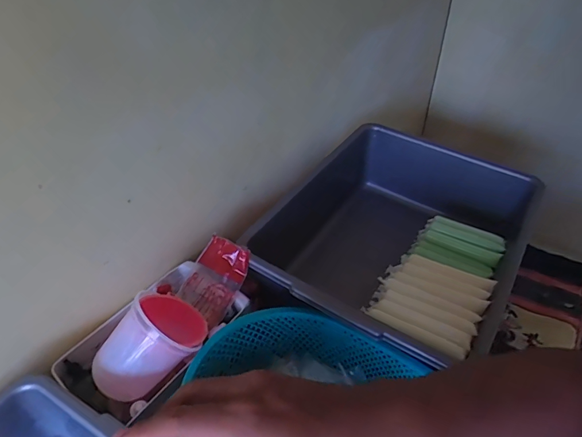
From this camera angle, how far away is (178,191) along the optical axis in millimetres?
531

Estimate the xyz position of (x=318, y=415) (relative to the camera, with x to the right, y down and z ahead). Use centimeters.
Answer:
(1.7, 11.8, 25.1)

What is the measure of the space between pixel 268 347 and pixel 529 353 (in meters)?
0.263

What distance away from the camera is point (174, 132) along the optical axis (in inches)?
19.67

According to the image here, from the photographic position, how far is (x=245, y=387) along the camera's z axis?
0.269 m

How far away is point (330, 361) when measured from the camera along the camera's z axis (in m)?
0.489

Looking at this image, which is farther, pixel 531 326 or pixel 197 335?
pixel 531 326

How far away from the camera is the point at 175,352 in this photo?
41.2 centimetres

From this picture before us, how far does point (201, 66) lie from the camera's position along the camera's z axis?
1.602ft

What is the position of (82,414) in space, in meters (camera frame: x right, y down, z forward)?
(-0.180, 0.169, 0.364)

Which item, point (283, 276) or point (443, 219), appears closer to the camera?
point (283, 276)

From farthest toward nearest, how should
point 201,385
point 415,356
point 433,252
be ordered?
1. point 433,252
2. point 415,356
3. point 201,385

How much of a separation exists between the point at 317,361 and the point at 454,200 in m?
0.385

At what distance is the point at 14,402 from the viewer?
15.12 inches

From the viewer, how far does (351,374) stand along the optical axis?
1.568ft

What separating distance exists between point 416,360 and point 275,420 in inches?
9.25

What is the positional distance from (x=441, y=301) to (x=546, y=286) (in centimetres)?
25.9

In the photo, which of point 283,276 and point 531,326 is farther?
point 531,326

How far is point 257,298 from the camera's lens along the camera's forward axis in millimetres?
598

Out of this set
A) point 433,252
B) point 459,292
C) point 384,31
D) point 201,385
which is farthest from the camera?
point 384,31

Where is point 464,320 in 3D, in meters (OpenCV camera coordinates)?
(0.187, 0.110, 0.453)

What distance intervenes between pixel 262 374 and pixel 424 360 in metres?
0.215

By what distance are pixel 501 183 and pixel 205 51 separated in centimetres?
48.2
